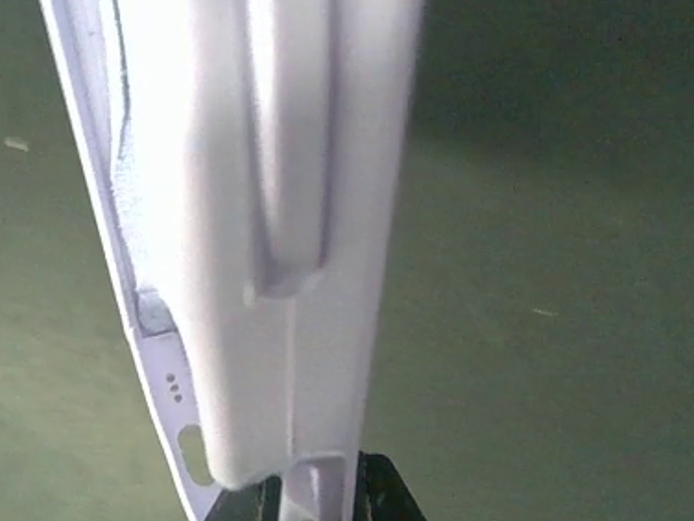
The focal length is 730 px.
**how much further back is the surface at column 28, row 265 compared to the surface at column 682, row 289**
1.1 in

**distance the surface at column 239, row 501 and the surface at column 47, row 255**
5.7 in

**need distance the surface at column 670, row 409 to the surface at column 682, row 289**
1.2 in

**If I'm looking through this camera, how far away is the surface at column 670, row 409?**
7.1 in

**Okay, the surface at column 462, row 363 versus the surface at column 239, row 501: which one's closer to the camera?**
the surface at column 239, row 501

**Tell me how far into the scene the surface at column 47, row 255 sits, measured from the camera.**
7.9 in

